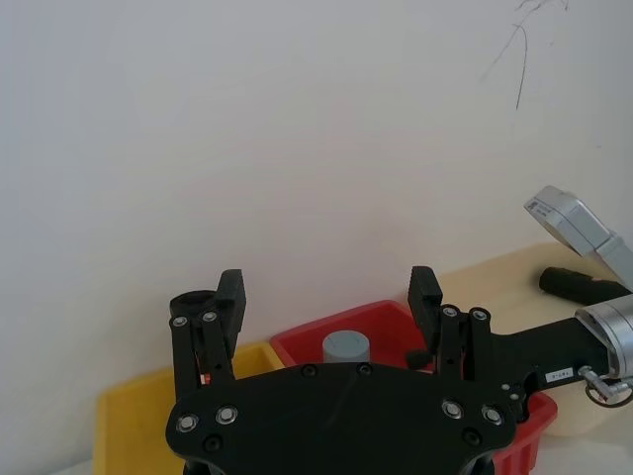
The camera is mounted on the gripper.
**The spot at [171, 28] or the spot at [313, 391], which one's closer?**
spot at [313, 391]

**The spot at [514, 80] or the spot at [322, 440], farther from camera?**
spot at [514, 80]

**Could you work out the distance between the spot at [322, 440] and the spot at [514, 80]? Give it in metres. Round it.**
0.57

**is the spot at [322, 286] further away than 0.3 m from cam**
Yes

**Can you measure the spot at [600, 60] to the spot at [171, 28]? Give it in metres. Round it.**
0.63

